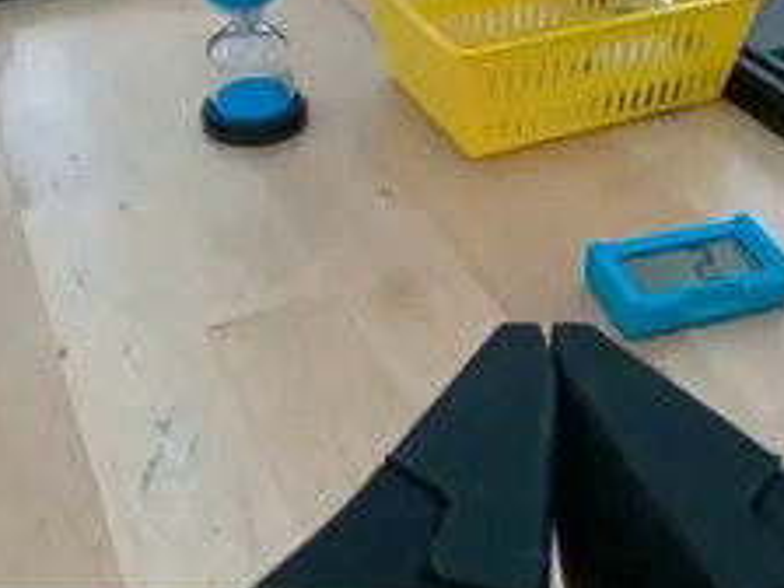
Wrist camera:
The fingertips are 17cm off the tabletop.
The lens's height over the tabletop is 25cm.
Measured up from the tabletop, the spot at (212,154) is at 0cm.
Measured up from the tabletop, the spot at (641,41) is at 4cm.
